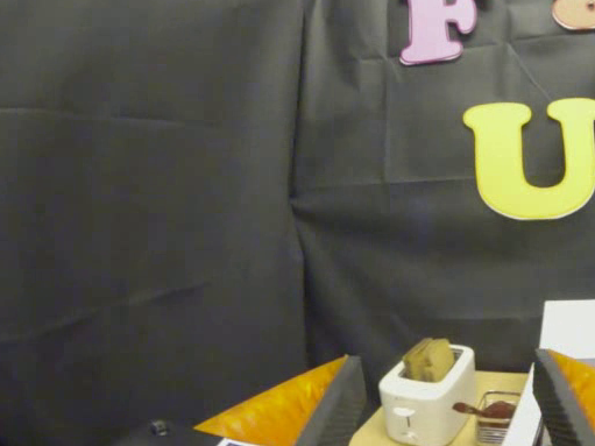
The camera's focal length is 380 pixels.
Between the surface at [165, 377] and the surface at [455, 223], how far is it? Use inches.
31.6

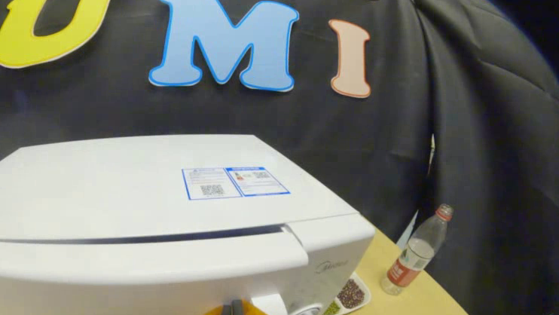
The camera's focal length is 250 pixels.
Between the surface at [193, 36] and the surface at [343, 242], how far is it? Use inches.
20.9

